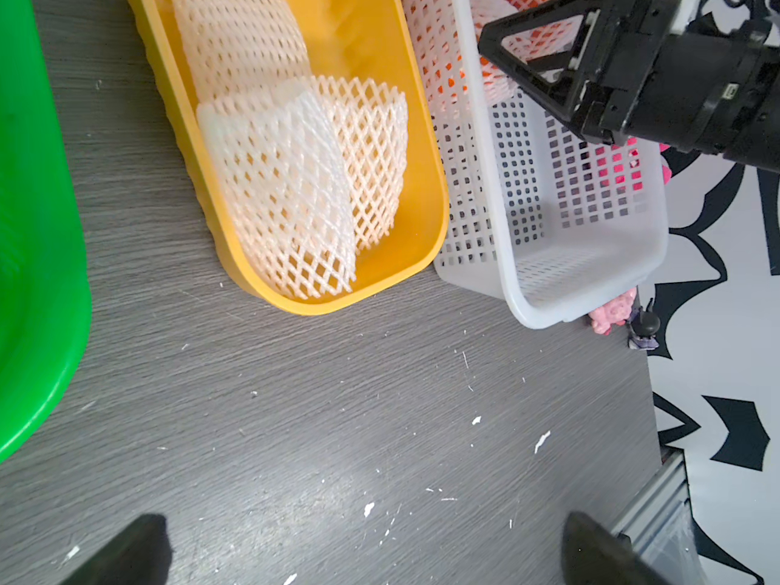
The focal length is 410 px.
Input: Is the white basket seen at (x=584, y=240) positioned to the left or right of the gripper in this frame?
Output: right
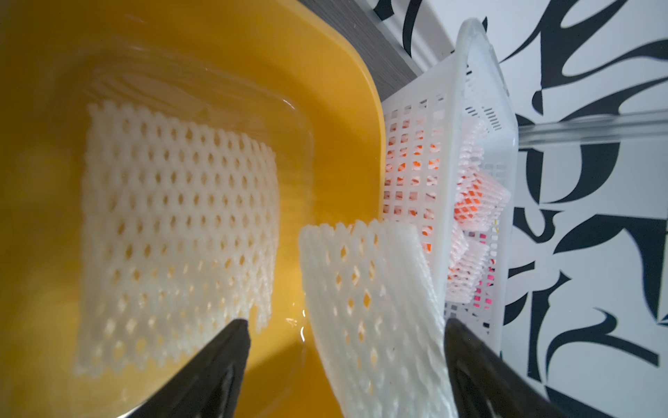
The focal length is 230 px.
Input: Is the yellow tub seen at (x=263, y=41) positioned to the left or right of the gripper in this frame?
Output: left
